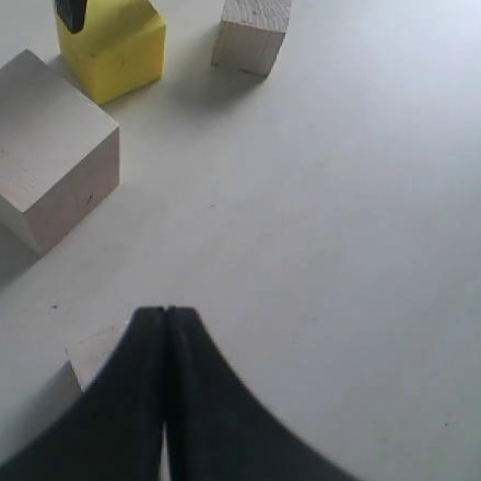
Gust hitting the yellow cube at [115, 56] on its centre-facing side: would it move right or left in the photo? left
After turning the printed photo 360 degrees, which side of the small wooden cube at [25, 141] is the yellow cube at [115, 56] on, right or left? right
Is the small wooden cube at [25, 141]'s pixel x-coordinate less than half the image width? yes
